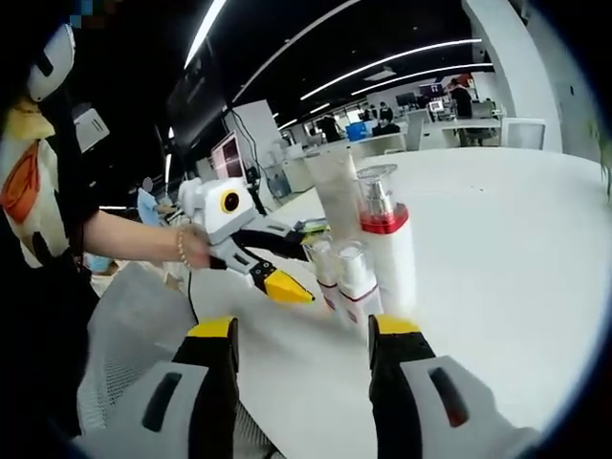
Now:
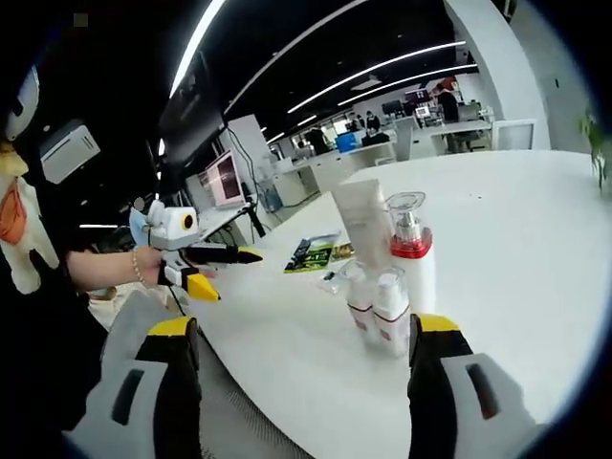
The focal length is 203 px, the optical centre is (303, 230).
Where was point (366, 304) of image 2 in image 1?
[332, 280]
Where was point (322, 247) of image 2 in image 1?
[315, 229]
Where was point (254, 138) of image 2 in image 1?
[265, 123]
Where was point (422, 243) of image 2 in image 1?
[393, 217]
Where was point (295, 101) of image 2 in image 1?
[308, 89]
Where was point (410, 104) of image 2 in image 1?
[424, 98]
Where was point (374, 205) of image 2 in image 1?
[346, 177]
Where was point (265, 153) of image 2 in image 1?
[276, 138]
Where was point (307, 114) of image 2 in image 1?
[320, 102]
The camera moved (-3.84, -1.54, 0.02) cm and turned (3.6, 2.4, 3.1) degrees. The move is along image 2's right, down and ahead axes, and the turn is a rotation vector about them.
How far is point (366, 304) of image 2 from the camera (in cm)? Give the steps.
Same point in image 1: (332, 280)
Lens distortion: too large to triangulate
Estimated depth ≈ 17.6 cm
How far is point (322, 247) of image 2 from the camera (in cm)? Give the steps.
Same point in image 1: (315, 229)
Lens distortion: small
Corrected for the turn = (315, 229) rotated by (-3.6, -2.4, -3.1) degrees = (307, 241)
Disparity in x = 307 − 322 = -15 px
Pixels from centre = 307 − 303 = 4 px
Depth = (focal length × move right − pixels from centre × move ahead) ÷ disparity = (203 × (-3.84) − 4 × 0.02) ÷ (-15) = (-779.52 − 0.08) ÷ (-15) = -779.6 ÷ (-15) = 52.0 cm
